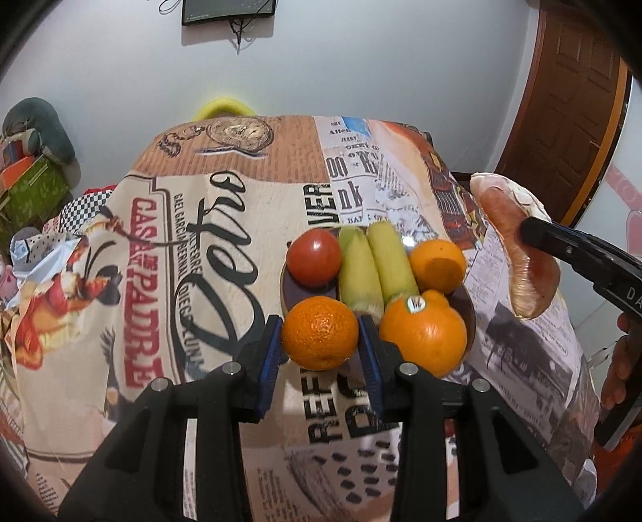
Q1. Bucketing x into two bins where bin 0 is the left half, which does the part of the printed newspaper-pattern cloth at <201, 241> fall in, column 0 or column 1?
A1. Column 0

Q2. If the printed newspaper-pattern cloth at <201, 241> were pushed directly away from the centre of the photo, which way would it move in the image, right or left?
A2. Left

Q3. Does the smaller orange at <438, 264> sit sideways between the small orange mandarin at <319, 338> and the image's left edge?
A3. No

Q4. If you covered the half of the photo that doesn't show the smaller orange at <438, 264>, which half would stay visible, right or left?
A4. Right

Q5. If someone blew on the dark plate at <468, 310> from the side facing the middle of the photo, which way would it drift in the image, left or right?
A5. Right

